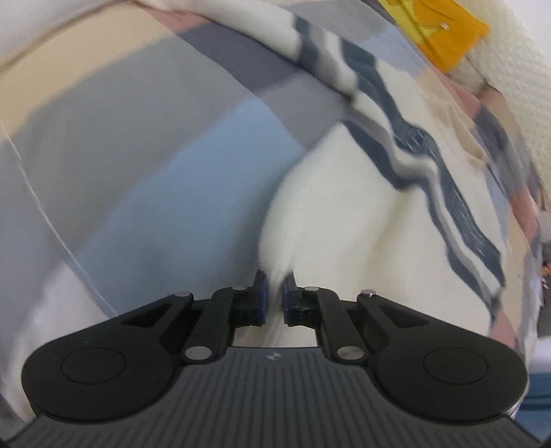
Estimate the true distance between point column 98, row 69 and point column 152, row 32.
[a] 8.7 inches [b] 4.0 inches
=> b
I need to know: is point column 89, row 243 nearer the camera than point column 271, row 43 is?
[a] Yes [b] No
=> a
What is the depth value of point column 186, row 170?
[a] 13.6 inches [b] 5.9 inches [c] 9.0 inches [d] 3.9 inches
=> c
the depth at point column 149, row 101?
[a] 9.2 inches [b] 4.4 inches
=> a
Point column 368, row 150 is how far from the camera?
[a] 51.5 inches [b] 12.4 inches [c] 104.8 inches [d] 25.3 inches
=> b
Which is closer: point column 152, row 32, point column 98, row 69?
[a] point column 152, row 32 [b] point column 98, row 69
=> b
